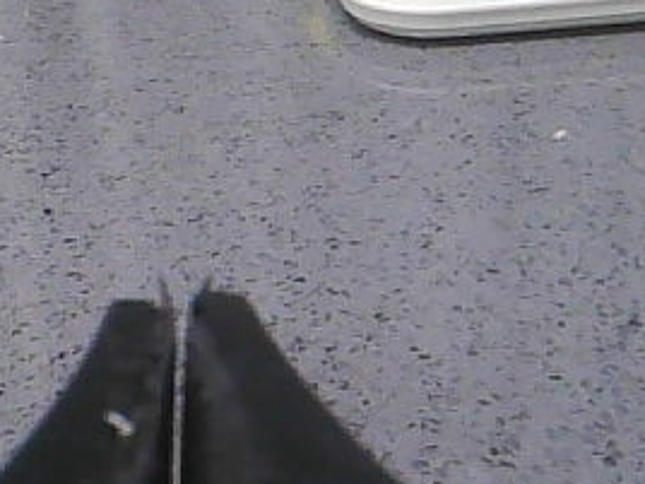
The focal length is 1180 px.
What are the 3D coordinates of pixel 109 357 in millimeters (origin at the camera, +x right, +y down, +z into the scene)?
(-19, 11, 108)

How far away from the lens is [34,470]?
8.6 centimetres

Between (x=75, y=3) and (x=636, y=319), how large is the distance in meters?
0.282

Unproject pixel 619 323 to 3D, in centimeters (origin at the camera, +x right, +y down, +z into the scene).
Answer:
(6.4, 1.7, 27.2)

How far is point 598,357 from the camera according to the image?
262 mm

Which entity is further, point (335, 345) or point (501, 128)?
point (501, 128)

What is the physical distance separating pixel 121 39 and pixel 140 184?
0.120m

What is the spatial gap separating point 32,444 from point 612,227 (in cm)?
23.6

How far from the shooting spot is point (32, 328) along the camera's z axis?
0.890 feet

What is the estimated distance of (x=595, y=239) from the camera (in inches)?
11.93

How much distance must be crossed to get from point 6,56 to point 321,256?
0.184 metres

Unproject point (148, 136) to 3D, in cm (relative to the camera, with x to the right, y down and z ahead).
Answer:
(-5.3, -3.2, 36.0)

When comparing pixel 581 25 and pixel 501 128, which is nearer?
pixel 501 128

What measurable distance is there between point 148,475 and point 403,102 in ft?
0.962

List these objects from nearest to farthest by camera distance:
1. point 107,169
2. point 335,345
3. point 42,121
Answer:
1. point 335,345
2. point 107,169
3. point 42,121

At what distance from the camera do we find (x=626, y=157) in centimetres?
34.1

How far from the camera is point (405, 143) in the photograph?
1.151 ft

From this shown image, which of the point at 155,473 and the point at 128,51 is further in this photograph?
the point at 128,51

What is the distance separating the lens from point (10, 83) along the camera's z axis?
0.399 metres

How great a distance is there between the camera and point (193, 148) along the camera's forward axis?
351 mm

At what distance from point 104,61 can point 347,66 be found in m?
0.087

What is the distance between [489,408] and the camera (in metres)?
0.248

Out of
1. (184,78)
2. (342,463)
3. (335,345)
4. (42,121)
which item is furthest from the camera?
(184,78)
